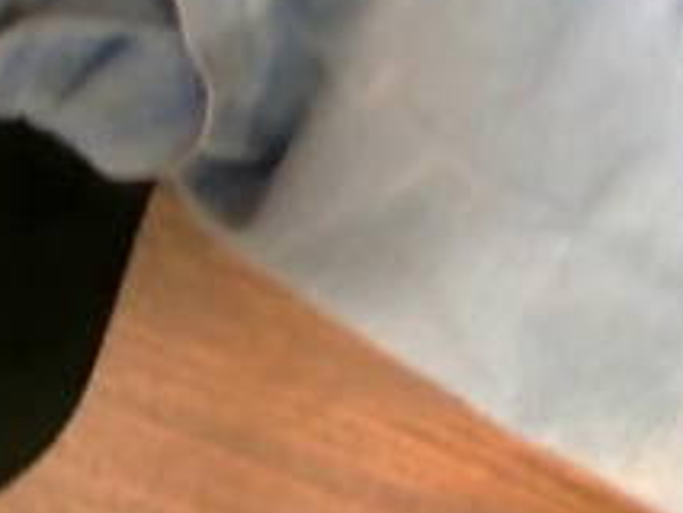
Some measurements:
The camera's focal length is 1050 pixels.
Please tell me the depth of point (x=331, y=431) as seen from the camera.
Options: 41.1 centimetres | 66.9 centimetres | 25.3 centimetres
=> 25.3 centimetres
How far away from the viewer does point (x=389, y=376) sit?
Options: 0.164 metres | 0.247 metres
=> 0.247 metres
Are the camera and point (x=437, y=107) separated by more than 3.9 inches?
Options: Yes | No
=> Yes
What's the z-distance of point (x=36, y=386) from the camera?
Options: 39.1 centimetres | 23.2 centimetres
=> 23.2 centimetres
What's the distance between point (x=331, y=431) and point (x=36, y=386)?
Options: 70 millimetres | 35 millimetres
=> 70 millimetres
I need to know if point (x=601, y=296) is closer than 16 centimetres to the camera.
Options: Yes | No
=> No
